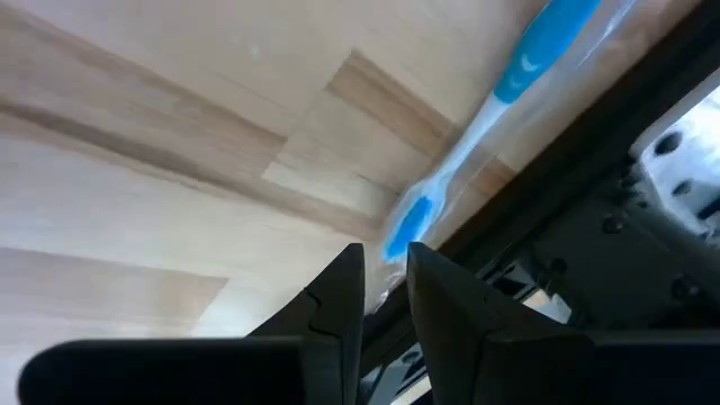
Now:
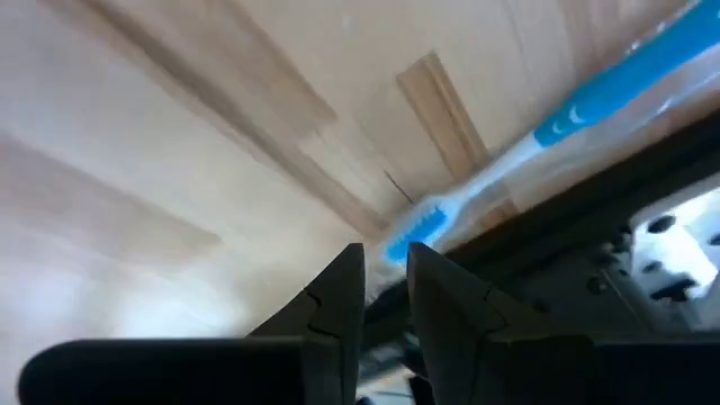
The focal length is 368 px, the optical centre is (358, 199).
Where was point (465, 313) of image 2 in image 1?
on the gripper
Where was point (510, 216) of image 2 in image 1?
[509, 178]
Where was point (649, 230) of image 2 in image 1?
[657, 152]
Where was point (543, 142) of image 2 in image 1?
[507, 98]
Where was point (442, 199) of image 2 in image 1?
[424, 185]
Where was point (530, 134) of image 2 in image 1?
[491, 95]
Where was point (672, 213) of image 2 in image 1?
[676, 128]
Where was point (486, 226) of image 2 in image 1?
[488, 195]
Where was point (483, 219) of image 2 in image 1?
[481, 189]
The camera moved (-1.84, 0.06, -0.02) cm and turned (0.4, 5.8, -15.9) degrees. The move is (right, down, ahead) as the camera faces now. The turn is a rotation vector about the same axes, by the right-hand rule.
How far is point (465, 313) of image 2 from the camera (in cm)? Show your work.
Match in image 1: it moves with the camera, so can't triangulate
Estimated depth ≈ 6.6 cm
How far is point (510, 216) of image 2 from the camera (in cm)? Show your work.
Match in image 1: (509, 178)
Lens distortion: small
Without the rotation = (509, 178) rotated by (-0.4, -5.8, 15.9) degrees = (467, 217)
Parallax in x = 467 - 510 = -43 px
Pixels from centre = 467 - 358 = 109 px
Depth = (focal length * move right - pixels from centre * move ahead) / parallax = (368 * (-1.84) - 109 * (-0.02)) / (-43) = (-677.12 - (-2.18)) / (-43) = -674.94 / (-43) = 15.7 cm
